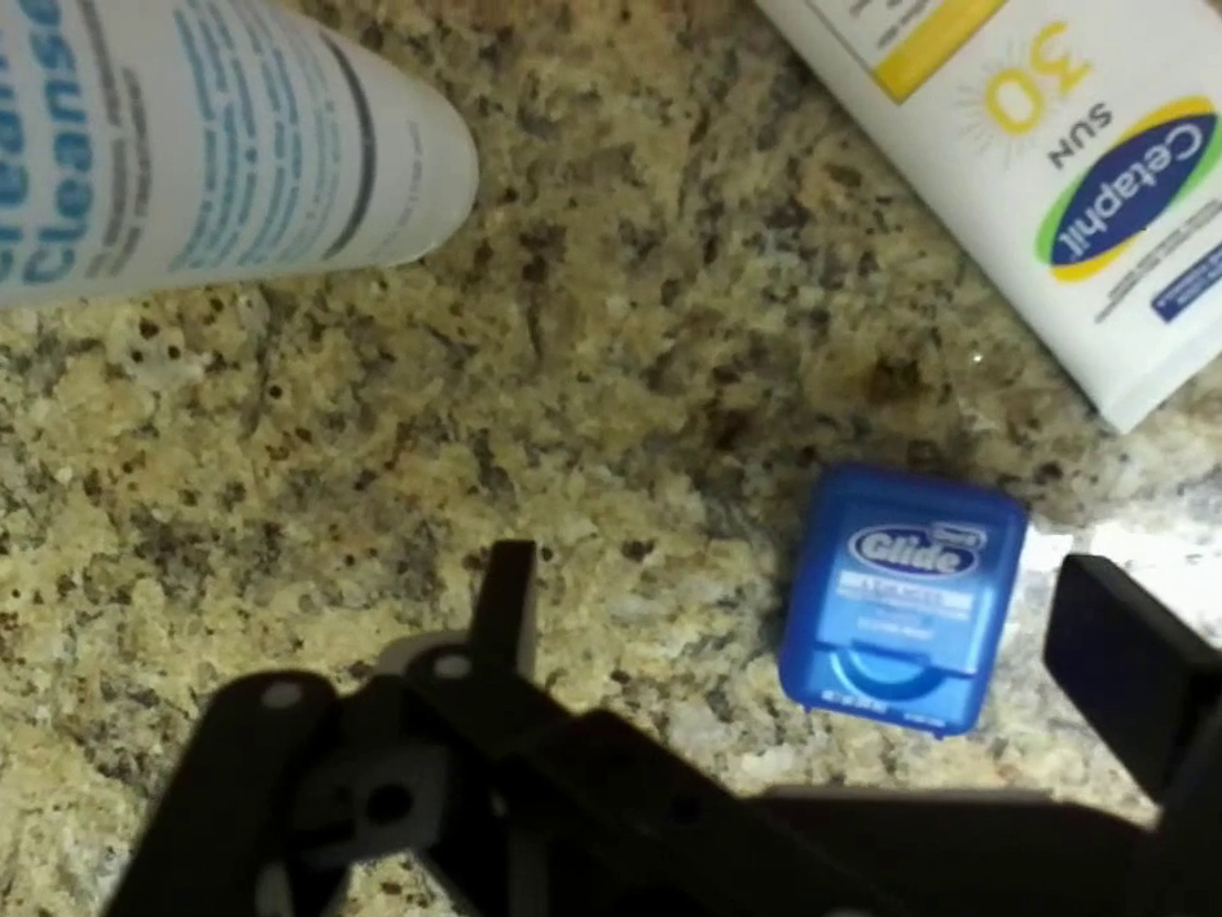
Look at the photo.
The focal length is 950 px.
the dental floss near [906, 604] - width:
4.0 cm
